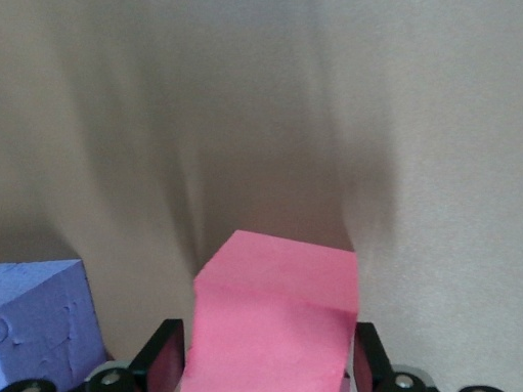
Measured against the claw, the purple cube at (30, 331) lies left.
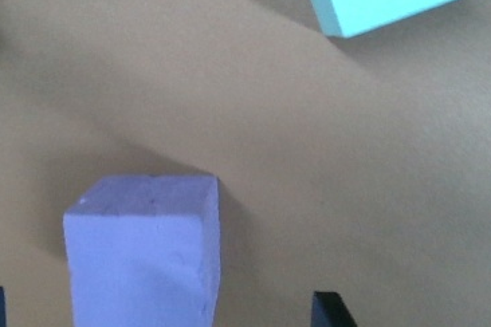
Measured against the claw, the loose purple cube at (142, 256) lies left.
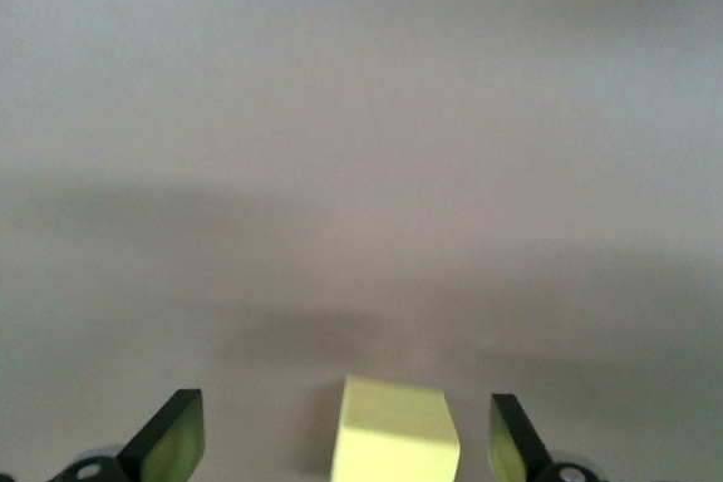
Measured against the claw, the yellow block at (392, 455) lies right.
